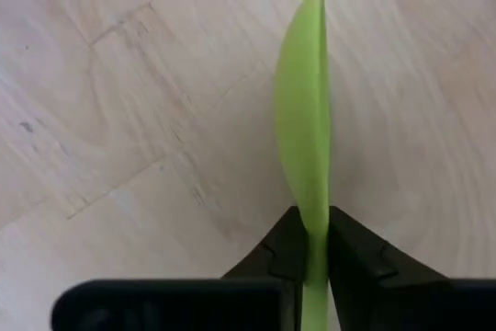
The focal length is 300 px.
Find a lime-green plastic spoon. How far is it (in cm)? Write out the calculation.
Location: (305, 119)
Opposite edges: (283, 166), (329, 165)
Apparent size = √((329 − 283)² + (166 − 165)²) = 46 px
True size ≈ 1.4 cm
Depth = focal length × true size / apparent size = 300 × 1.4 / 46 = 9.1 cm
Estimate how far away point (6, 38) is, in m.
0.086
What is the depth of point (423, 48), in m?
0.091
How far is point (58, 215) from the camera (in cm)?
9.6
